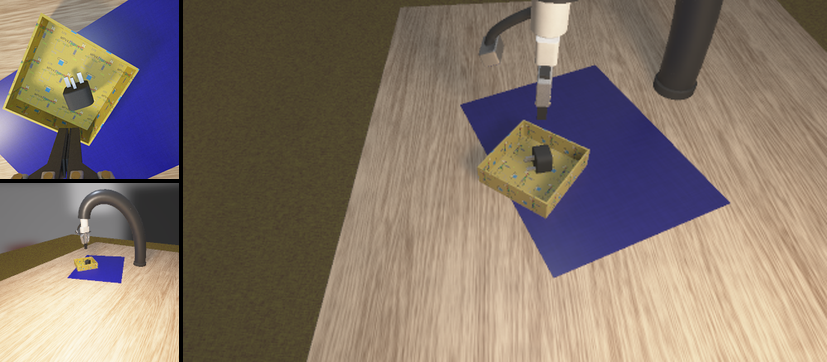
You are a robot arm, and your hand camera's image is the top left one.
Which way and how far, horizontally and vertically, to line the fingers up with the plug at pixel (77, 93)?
Right: 0.6 cm, up: 0.4 cm.
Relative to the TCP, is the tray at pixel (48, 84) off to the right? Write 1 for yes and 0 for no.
0
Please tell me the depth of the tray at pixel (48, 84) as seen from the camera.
23.8 cm.
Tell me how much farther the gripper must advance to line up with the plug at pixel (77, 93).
8.8 cm.
